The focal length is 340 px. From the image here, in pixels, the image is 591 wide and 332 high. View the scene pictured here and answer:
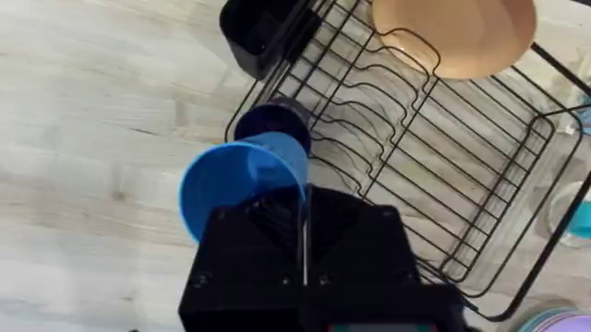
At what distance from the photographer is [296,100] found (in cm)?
44.6

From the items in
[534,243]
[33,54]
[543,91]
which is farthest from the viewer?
[534,243]

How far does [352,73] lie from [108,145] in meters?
0.325

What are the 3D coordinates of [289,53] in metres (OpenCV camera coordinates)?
(-0.012, -0.128, 0.398)

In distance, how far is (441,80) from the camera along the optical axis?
472 mm

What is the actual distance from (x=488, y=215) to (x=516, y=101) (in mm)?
173

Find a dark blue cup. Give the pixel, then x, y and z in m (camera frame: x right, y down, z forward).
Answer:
(273, 120), at (-0.025, -0.039, 0.323)

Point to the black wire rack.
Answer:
(434, 158)

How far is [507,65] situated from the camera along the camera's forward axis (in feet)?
1.271

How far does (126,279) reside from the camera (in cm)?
42.6

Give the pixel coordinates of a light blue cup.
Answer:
(242, 180)

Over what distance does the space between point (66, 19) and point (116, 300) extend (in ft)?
1.148

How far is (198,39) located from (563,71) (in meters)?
0.449

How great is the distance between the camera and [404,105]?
470 millimetres

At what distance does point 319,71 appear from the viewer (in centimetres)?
44.9

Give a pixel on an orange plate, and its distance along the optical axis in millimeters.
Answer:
(454, 33), 407 millimeters

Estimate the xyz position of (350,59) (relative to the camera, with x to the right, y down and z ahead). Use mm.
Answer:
(69, -137, 454)

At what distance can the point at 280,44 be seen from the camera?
1.125 feet

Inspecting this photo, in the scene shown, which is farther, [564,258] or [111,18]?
[564,258]

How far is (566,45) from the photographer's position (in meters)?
0.503

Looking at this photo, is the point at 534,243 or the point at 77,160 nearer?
the point at 77,160

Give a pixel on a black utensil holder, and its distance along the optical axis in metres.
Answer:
(260, 33), 0.413 metres
